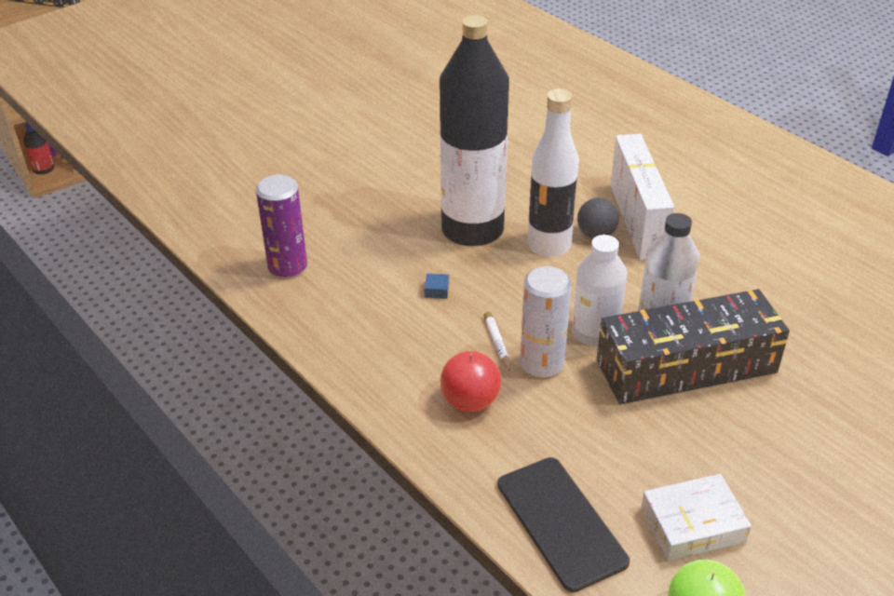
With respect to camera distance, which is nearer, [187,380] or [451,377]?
[451,377]

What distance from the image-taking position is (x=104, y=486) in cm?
100.4

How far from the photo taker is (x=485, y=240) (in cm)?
143.5

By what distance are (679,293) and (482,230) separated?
0.983 ft

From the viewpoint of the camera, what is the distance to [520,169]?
1.575 meters

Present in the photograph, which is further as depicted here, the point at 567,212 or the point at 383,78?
the point at 383,78

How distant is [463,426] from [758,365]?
1.163 feet

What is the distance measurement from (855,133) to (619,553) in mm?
2461

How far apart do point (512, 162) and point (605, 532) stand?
0.681 meters

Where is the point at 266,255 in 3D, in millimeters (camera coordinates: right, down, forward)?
(-235, -55, 1377)

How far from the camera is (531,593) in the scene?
103.1 centimetres

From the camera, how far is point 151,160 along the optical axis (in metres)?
1.600

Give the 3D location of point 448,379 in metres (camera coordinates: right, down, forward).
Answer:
(0.002, 0.091, 1.179)

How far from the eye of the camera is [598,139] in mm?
1634

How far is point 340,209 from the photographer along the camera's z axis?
4.929 feet

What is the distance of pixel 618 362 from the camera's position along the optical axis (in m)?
1.192
